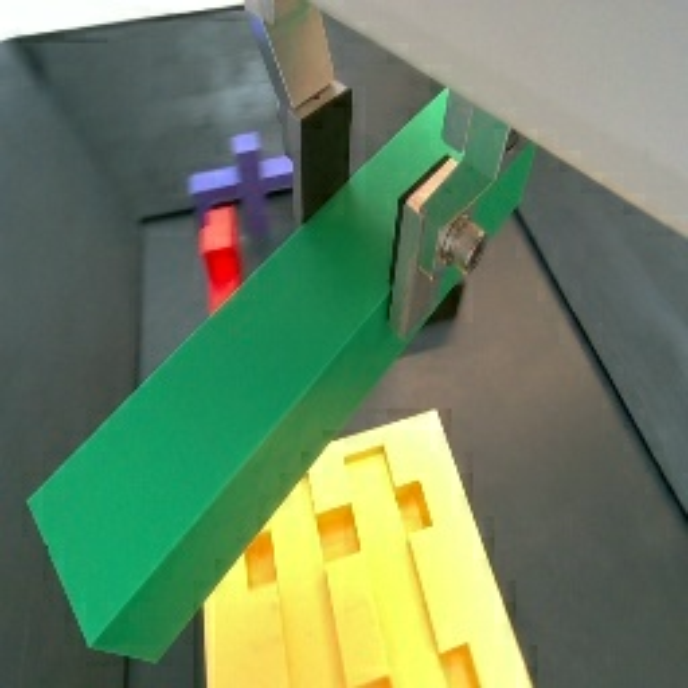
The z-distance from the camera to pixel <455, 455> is 44.5 cm.
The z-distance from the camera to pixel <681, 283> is 46.4 cm.
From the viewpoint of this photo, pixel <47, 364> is 40.5 cm away.
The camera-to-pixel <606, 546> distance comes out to 40.1 cm.
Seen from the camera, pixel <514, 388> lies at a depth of 48.3 cm.
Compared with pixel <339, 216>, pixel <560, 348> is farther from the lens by 34.5 cm.
